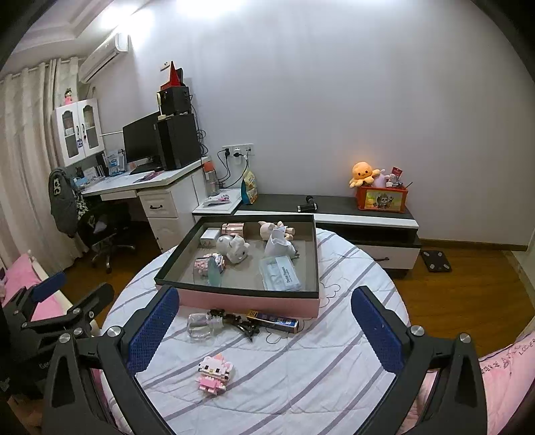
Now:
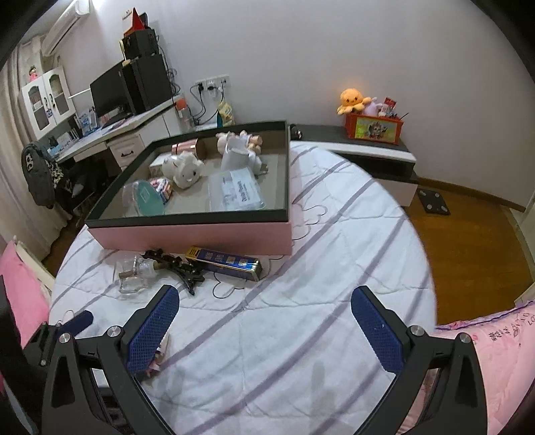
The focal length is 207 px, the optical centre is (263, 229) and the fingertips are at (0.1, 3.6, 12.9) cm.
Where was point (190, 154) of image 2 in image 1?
[241, 238]
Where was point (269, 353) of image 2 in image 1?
[304, 375]
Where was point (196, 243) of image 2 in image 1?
[253, 308]
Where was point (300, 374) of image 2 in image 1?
[323, 386]
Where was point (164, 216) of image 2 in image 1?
[229, 289]
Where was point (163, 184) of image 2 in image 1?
[219, 259]
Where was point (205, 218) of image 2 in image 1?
[261, 293]
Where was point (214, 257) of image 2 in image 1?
[269, 318]
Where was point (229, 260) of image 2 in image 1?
[279, 320]
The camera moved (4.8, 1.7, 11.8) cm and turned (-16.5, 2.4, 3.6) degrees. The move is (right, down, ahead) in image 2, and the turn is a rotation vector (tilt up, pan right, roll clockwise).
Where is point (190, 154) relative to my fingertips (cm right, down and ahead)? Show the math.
In image 1: (241, 238)
Lens distortion: too large to triangulate
Depth by eye ≈ 28.8 cm
Right of the camera ≈ -11.2 cm
Down from the camera ≈ -11.6 cm
From the fingertips = (right, down, depth) − fingertips = (-11.2, -11.6, 28.8) − (0.1, 3.6, 12.9) = (-11.3, -15.2, 15.9) cm
Would closing now pinch that exact spot? no
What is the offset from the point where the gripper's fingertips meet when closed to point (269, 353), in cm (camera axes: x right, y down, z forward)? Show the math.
In image 1: (304, 375)
Lens distortion: too large to triangulate
Depth by eye ≈ 14.4 cm
Right of the camera ≈ 0.5 cm
Down from the camera ≈ 9.9 cm
From the fingertips = (right, down, depth) − fingertips = (0.5, 9.9, 14.4) − (0.1, 3.6, 12.9) = (0.4, 6.3, 1.5) cm
Would closing now pinch that exact spot? no
